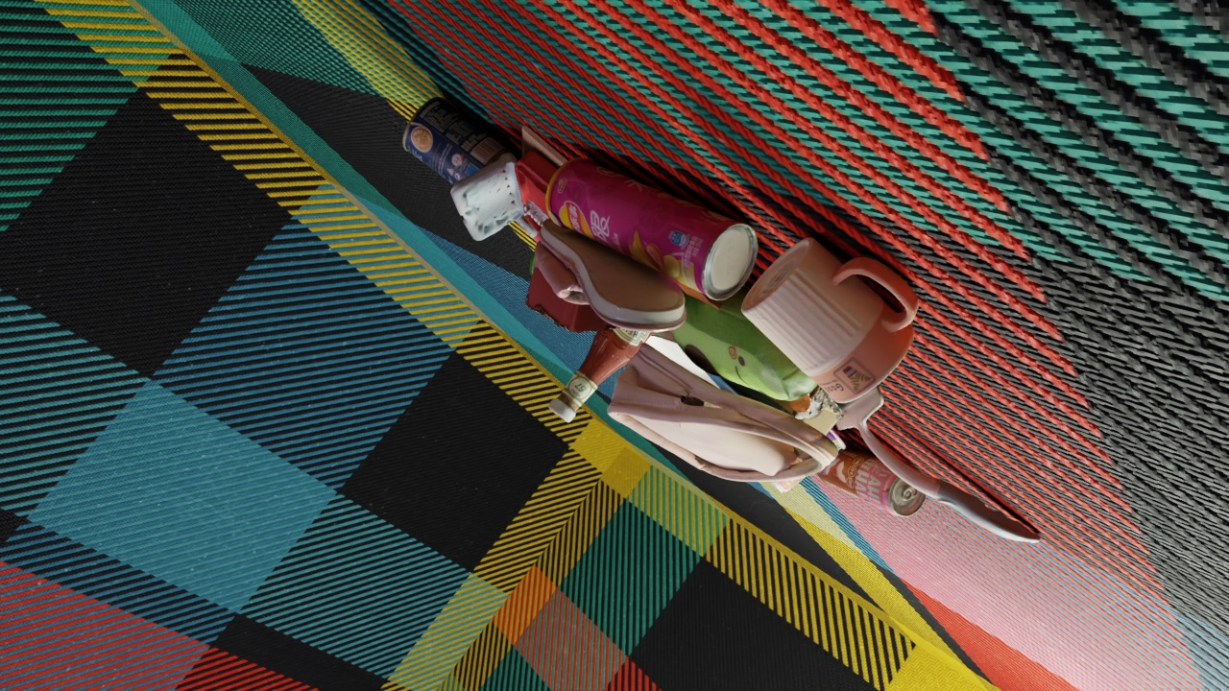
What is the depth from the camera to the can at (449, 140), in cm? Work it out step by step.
Opposite edges: (419, 108), (491, 163)
Physical size across the view: about 10.6 cm
Apparent size = sqrt((491 - 419)^2 + (163 - 108)^2) = 91 px
Focal length: about 880 px
Distance = focal length * physical size / apparent size = 880 * 10.6 / 91 = 102.5 cm
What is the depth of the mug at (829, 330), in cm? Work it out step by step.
Opposite edges: (779, 257), (896, 367)
Physical size across the view: about 12.2 cm
Apparent size = sqrt((896 - 779)^2 + (367 - 257)^2) = 161 px
Distance = focal length * physical size / apparent size = 880 * 12.2 / 161 = 66.7 cm
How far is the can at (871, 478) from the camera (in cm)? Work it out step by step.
Opposite edges: (833, 463), (922, 505)
Physical size across the view: about 12.2 cm
Apparent size = sqrt((922 - 833)^2 + (505 - 463)^2) = 98 px
Distance = focal length * physical size / apparent size = 880 * 12.2 / 98 = 109.6 cm
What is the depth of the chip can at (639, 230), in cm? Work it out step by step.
Opposite edges: (546, 190), (751, 273)
Physical size across the view: about 20.1 cm
Apparent size = sqrt((751 - 546)^2 + (273 - 190)^2) = 221 px
Distance = focal length * physical size / apparent size = 880 * 20.1 / 221 = 80.0 cm
